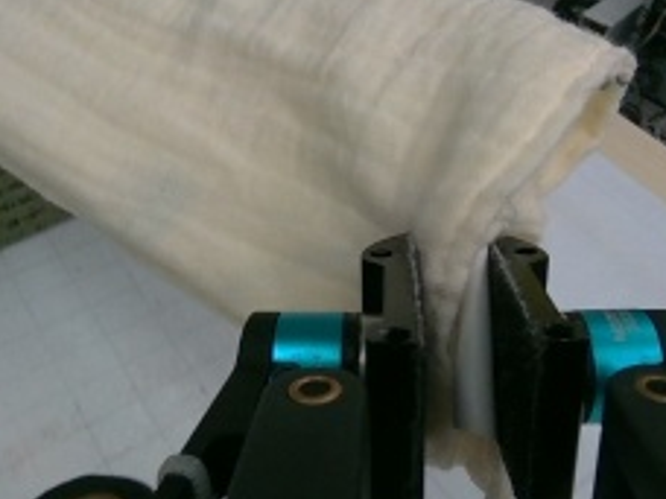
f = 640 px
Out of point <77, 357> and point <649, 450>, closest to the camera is point <649, 450>.
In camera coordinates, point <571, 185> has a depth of 38 cm.
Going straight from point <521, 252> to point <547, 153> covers 2 cm.
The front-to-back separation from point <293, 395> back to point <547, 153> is 4 cm.
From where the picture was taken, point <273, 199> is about 13 cm away.
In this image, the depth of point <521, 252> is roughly 10 cm.
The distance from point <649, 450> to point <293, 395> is 4 cm.
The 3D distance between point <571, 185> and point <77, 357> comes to 29 cm.
